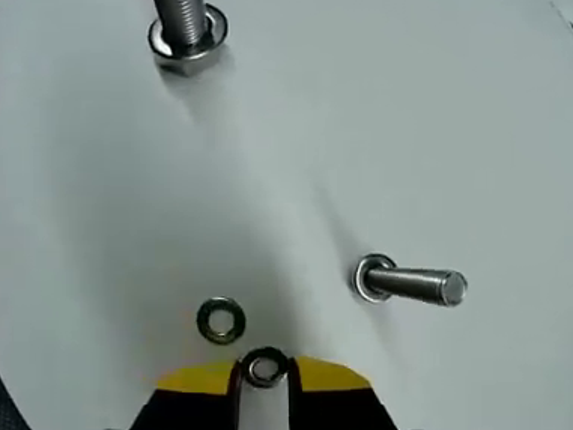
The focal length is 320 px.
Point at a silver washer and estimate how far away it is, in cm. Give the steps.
Position in the image: (220, 319)
Edge pixels: (196, 321), (245, 321)
Size in the image = 245 - 196 = 49 px
Actual size ≈ 2.0 cm
Distance = focal length · actual size / size in the image = 320 · 2.0 / 49 = 13.1 cm
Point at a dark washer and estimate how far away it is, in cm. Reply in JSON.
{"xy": [265, 367], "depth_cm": 12.1}
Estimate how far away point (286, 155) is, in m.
0.132
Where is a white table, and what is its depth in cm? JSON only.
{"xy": [426, 59], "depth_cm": 14.0}
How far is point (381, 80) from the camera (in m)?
0.137
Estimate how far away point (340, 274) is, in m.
0.127
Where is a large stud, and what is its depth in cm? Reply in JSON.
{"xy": [176, 6], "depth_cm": 9.8}
